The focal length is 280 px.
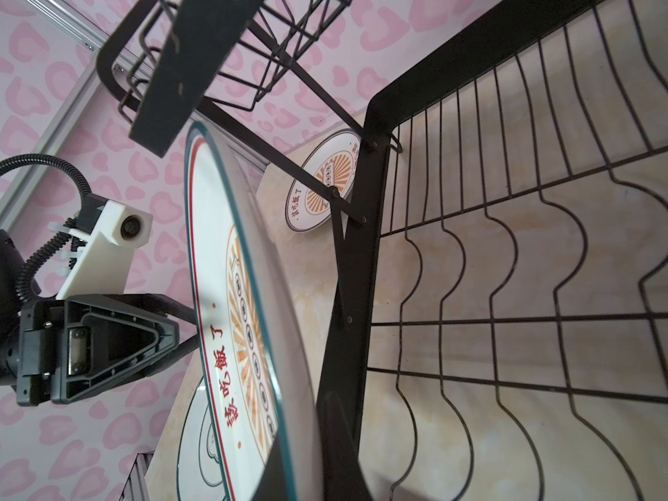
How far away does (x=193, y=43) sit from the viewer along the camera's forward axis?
0.297 ft

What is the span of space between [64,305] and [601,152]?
0.376m

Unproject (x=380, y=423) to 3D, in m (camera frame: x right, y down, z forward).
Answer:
(0.039, 0.141, 0.248)

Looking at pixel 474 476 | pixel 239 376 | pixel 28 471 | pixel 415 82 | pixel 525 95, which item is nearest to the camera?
pixel 239 376

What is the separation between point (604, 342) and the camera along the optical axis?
0.174 metres

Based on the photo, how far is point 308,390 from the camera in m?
0.063

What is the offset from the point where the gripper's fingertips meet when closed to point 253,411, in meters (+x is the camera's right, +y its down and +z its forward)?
(-0.035, 0.031, 0.055)

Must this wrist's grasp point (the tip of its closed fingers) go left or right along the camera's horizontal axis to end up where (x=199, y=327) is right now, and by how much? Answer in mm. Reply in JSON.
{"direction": "left", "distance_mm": 98}

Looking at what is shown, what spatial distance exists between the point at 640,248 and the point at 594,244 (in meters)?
0.019

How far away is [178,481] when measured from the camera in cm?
40.4

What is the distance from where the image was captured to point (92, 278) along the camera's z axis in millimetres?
208

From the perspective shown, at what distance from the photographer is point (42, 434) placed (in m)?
0.490

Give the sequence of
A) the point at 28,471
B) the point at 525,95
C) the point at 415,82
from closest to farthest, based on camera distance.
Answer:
the point at 525,95
the point at 415,82
the point at 28,471

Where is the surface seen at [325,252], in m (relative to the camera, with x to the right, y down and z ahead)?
(-0.015, 0.003, 0.406)

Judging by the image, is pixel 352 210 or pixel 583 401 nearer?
pixel 583 401

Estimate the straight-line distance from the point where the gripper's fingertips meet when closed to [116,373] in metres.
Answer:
0.161

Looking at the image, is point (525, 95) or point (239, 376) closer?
point (239, 376)

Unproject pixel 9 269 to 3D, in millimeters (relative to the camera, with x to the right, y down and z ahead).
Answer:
(-266, 14, 205)

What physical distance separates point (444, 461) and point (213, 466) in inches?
13.31

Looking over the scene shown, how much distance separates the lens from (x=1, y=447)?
0.453 meters

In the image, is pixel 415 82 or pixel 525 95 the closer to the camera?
pixel 525 95

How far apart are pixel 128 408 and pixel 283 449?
0.750m

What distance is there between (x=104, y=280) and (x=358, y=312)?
21.7 centimetres

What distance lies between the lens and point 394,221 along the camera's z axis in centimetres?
32.9

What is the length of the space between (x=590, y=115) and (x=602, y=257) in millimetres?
105

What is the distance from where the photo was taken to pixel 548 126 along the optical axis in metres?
0.243

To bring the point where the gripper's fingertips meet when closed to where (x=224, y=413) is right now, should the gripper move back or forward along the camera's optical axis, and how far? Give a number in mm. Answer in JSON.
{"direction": "forward", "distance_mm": 87}
